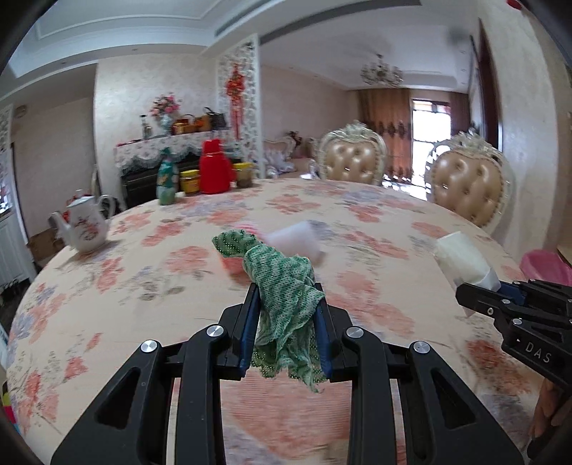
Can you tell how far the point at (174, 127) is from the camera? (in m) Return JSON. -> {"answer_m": 2.22}
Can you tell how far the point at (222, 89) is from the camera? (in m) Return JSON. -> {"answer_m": 2.54}
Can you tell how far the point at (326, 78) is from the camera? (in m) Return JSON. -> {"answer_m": 4.03}
